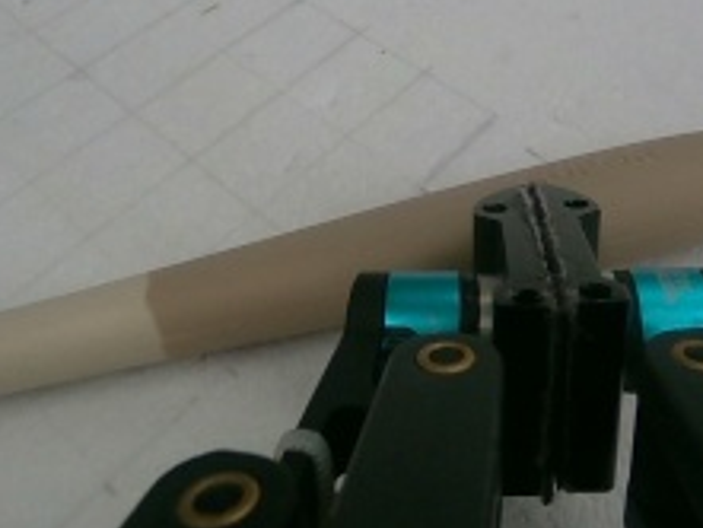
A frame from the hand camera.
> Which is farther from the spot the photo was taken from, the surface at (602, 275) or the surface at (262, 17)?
The surface at (262, 17)
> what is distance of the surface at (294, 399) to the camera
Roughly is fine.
11 centimetres
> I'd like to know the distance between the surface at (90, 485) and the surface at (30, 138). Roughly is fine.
7 centimetres
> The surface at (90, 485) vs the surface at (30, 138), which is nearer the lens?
The surface at (90, 485)
